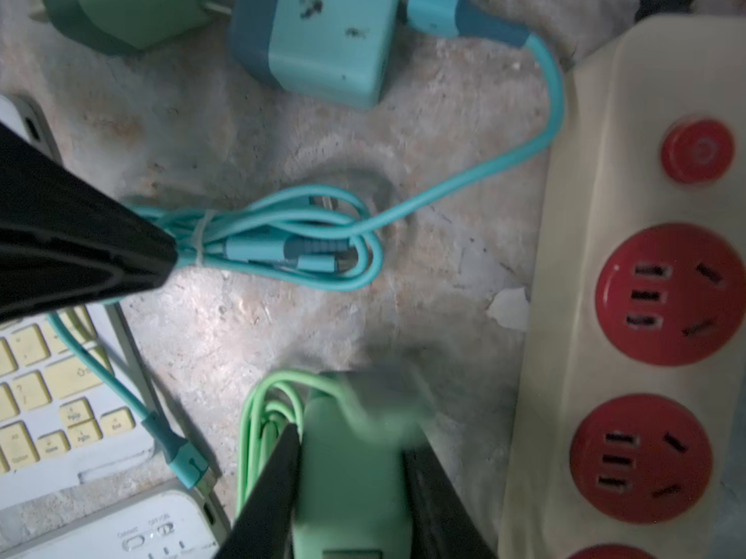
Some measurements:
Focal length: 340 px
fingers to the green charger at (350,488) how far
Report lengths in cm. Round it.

2 cm.

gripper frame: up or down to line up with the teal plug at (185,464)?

Down.

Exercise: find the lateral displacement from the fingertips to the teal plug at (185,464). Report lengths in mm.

Left 65 mm.

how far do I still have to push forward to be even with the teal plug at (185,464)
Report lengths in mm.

24 mm.

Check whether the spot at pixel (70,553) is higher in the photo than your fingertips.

No.

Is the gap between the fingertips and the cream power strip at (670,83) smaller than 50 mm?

No.

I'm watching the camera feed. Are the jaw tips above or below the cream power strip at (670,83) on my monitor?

Below.

